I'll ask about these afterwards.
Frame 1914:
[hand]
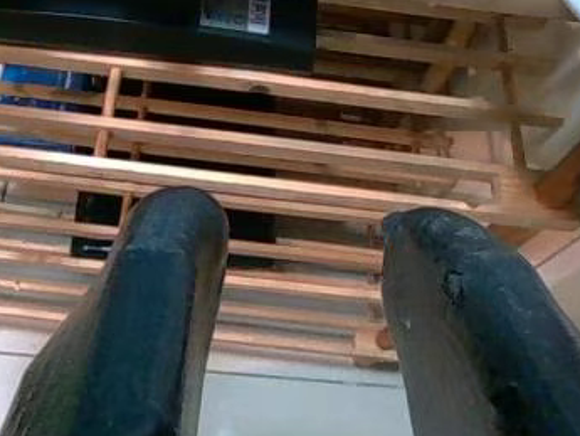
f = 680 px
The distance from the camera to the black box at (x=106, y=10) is 0.35 m.
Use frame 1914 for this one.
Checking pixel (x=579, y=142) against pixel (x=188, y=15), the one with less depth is pixel (x=188, y=15).
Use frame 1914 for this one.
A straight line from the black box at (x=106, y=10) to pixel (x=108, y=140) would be 0.09 m long.
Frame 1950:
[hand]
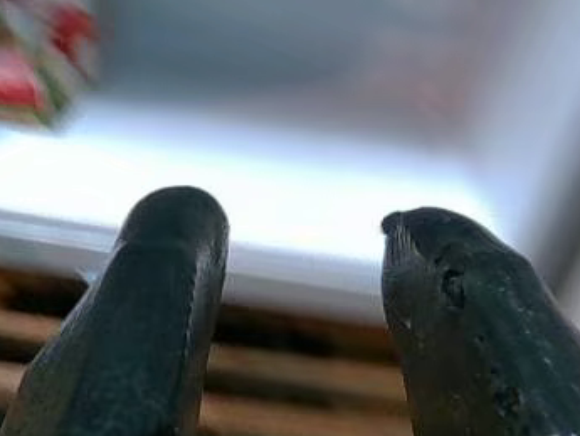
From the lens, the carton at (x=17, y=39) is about 0.36 m away.
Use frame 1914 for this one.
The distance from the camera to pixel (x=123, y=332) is 0.06 m.
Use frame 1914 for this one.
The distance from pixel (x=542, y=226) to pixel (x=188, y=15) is 0.28 m.
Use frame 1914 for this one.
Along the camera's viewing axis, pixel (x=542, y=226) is 0.47 m out.
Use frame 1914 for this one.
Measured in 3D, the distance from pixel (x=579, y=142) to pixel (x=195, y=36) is 0.24 m.
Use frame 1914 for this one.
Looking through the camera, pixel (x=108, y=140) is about 0.41 m away.
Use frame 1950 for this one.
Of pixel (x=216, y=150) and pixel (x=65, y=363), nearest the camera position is pixel (x=65, y=363).
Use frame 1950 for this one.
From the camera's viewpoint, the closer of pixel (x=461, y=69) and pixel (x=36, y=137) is pixel (x=36, y=137).
